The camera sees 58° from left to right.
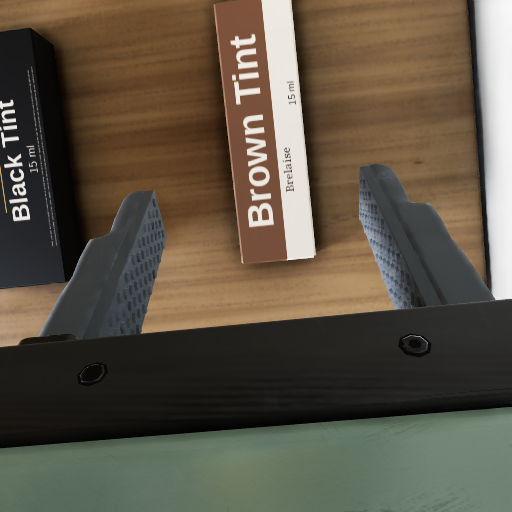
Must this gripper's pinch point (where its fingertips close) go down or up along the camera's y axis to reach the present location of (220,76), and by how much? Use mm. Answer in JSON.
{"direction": "up", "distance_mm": 72}

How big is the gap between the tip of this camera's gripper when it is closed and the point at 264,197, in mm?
53

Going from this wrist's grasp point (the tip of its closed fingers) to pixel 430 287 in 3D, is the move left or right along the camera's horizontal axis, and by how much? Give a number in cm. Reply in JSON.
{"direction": "right", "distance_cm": 3.7}

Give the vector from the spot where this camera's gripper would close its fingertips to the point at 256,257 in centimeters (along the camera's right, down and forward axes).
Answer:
(-0.1, 1.9, 5.5)

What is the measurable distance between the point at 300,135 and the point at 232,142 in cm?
3.1

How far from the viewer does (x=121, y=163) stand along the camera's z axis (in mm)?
239

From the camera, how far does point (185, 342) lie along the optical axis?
7.7cm

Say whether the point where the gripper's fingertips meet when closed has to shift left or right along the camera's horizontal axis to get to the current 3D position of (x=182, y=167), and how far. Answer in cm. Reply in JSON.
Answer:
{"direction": "left", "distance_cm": 3.9}

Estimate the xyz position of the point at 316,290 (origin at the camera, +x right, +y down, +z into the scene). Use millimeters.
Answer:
(31, 18, 240)

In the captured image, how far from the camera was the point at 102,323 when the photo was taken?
10.4cm

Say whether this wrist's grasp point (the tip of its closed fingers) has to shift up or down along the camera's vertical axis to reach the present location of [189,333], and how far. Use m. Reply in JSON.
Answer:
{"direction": "down", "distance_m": 0.032}

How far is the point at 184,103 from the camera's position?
0.771 feet

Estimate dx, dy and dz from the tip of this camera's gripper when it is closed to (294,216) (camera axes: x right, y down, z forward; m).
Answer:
(0.017, 0.000, 0.052)

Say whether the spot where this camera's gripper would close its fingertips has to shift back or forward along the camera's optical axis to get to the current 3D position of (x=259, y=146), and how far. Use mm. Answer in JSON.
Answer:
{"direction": "forward", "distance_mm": 50}

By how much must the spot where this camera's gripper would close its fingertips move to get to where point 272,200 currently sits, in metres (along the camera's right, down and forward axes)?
(0.007, -0.007, 0.052)

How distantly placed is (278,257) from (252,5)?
0.375 feet

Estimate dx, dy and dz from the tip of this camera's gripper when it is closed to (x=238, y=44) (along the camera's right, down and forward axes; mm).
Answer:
(-9, -77, 47)

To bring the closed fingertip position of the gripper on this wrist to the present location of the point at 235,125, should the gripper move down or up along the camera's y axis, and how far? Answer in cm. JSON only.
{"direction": "up", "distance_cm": 4.1}

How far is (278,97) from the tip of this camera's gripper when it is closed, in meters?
0.07
